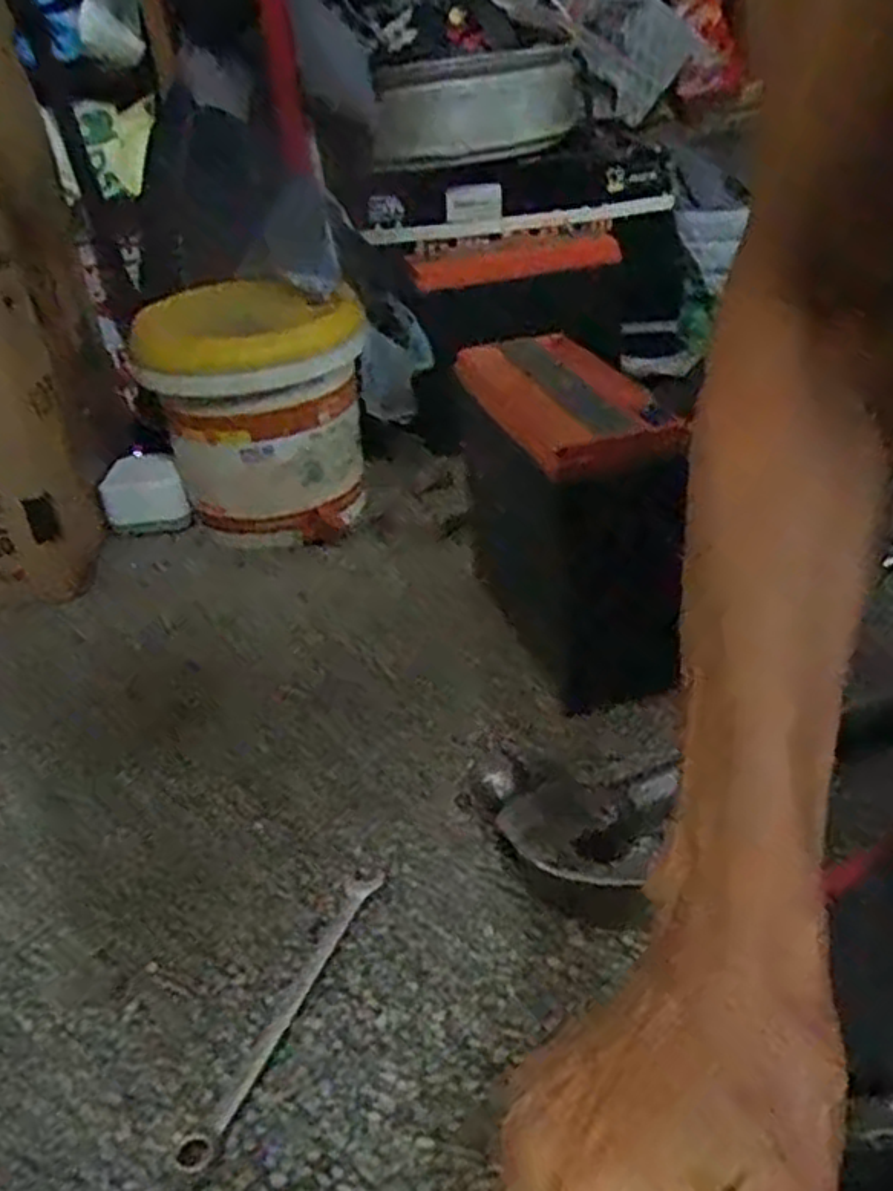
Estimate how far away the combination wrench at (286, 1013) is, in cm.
41.8
